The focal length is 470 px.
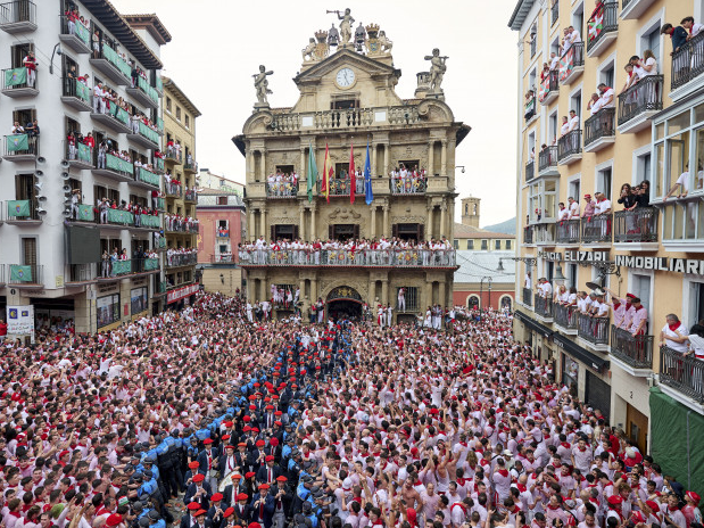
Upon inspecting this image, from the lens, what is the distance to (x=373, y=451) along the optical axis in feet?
35.0

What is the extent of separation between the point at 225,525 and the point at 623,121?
1389 cm

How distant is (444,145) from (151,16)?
2139 centimetres

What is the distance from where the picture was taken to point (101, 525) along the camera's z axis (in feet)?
25.5

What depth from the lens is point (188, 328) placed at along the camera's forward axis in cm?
2485

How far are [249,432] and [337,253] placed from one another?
19.1 metres

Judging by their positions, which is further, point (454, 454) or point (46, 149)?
point (46, 149)

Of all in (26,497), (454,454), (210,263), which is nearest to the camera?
(26,497)

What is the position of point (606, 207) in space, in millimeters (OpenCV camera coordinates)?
(7446, -1656, 14506)

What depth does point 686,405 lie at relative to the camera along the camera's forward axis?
34.7ft

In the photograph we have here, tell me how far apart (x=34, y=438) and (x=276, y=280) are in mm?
21843

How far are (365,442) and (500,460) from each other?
311cm

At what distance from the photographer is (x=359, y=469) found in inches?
394

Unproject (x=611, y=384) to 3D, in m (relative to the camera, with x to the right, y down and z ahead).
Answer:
(7.50, 3.51, 14.34)

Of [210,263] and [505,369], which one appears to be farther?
[210,263]

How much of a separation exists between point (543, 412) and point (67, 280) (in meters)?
21.2

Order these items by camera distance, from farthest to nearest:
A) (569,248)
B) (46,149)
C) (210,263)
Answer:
(210,263) → (46,149) → (569,248)

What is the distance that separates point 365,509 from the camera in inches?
334

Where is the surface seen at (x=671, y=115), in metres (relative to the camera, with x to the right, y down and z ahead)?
(6.73, -3.15, 10.56)

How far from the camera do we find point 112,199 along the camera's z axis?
26509mm

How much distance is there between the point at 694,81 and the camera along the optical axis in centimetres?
985

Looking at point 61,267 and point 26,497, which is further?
point 61,267

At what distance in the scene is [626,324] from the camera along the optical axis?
13.0m
